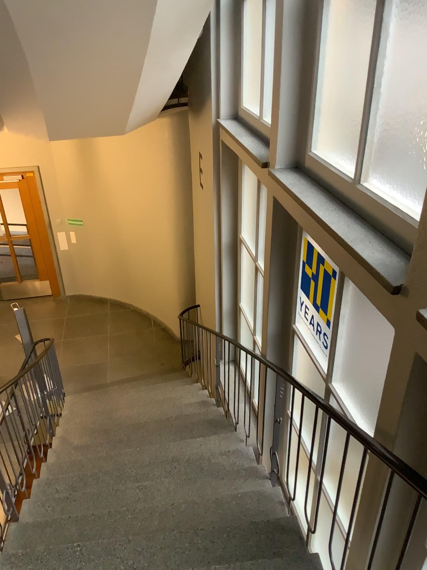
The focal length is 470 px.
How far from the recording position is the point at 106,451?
3770 millimetres

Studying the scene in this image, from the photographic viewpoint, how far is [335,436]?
7.94ft

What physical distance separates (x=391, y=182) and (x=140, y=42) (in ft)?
6.14

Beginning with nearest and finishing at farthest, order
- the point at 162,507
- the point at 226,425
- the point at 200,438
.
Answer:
the point at 162,507
the point at 200,438
the point at 226,425

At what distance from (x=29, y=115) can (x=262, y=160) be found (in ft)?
7.60

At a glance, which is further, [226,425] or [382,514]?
[226,425]

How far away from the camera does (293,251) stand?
3.24 meters

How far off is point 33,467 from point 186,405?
6.13 feet

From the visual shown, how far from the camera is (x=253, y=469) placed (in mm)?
3363

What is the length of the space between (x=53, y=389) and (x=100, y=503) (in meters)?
2.18

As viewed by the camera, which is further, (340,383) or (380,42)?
(340,383)

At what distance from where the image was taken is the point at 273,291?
3.51 metres

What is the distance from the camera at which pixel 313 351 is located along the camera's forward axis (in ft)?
10.0

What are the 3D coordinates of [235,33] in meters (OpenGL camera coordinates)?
(0.20, 2.11, -4.06)

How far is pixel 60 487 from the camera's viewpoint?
10.4 feet

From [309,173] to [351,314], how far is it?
2.84 ft

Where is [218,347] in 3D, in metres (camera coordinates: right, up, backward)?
(0.05, -0.67, -4.64)

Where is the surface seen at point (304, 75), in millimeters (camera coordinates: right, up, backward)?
(532, 1173, -2725)

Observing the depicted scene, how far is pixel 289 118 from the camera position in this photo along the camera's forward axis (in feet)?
9.30

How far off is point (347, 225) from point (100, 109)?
271 cm

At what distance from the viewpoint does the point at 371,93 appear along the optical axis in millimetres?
2004

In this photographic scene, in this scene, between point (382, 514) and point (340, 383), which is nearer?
point (382, 514)

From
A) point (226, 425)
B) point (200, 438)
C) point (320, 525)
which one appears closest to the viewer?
point (320, 525)
